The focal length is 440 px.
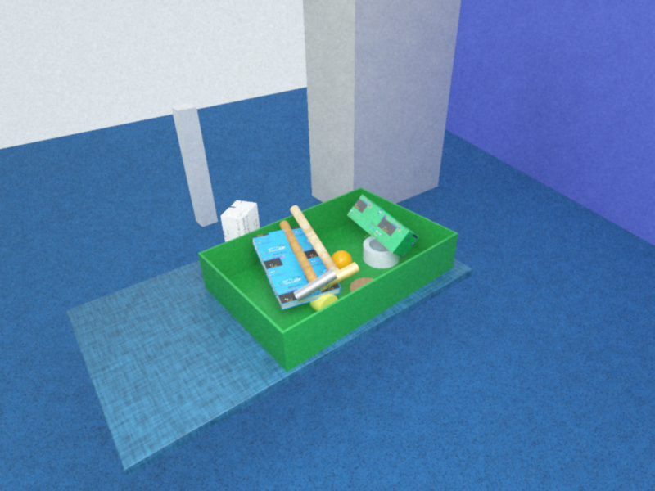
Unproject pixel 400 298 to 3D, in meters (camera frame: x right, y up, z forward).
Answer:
(0.197, -0.142, 1.179)

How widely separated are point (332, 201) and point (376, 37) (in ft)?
5.00

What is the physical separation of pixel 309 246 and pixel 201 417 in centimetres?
50.4

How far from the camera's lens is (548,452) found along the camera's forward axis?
1.62 metres

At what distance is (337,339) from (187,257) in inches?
74.85

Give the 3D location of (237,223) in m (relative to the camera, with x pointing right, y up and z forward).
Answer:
(-0.257, 0.062, 1.247)

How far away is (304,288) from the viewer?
1055 mm

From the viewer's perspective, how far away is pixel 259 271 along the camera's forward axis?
1.30m

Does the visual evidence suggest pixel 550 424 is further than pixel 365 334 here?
Yes

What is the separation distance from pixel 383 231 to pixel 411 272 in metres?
0.15

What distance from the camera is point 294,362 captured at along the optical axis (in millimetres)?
990

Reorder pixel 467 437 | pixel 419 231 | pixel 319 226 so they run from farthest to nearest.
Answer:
pixel 467 437 → pixel 319 226 → pixel 419 231

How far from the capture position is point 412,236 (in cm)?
122.8

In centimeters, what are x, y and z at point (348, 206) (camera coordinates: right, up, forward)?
(7.1, 13.2, 148.8)

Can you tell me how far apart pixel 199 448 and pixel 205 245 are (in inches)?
56.57

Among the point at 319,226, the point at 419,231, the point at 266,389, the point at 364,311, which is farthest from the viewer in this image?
the point at 319,226

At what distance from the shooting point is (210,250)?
1.20 m

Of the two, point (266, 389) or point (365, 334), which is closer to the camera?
point (266, 389)

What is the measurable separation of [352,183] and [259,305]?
1.86 m

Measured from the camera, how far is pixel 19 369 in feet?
6.59

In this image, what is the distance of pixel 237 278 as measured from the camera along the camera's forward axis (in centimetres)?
127.8

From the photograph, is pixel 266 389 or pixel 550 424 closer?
pixel 266 389

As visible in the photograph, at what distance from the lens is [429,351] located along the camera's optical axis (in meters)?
2.04
